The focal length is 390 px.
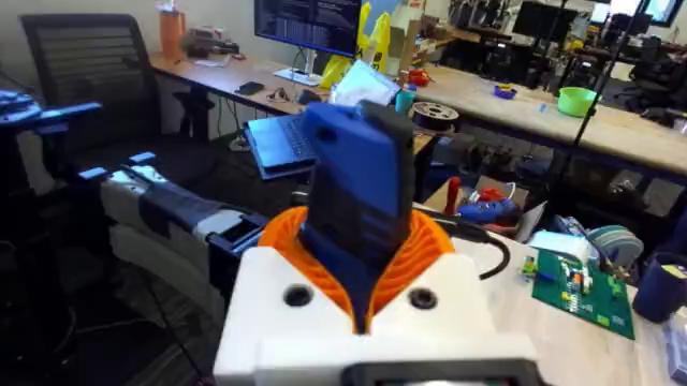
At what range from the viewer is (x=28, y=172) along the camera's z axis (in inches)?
76.73

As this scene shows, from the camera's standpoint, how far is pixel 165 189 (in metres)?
0.45

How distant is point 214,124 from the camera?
2948mm

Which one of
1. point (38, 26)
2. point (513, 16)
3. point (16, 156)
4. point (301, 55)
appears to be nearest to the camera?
point (16, 156)

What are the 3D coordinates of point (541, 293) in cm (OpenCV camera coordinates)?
(34.1, 18.8, 69.2)

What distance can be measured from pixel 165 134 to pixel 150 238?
5.823ft

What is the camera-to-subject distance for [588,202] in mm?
2129

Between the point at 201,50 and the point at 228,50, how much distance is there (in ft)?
0.51

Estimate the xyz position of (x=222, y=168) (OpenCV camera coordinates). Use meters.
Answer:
(-0.876, -0.128, 2.742)

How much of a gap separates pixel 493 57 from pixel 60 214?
278.1 cm

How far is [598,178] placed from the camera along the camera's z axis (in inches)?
92.08

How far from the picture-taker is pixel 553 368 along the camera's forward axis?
22.03 inches

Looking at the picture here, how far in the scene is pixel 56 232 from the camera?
1.91m

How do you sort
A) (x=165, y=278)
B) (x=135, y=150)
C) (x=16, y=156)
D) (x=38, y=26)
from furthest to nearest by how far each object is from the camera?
(x=135, y=150), (x=38, y=26), (x=16, y=156), (x=165, y=278)

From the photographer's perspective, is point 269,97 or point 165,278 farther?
point 269,97

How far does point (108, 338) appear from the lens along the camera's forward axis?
1447 millimetres

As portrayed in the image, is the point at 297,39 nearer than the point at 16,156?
No

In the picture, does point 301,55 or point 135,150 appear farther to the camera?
point 301,55

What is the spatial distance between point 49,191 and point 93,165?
1.988 feet

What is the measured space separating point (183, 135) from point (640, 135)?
2415mm

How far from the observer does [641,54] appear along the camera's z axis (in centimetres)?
626.9

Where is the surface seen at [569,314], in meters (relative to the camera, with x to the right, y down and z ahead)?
(0.370, 0.214, 0.657)

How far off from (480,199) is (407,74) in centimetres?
134.6
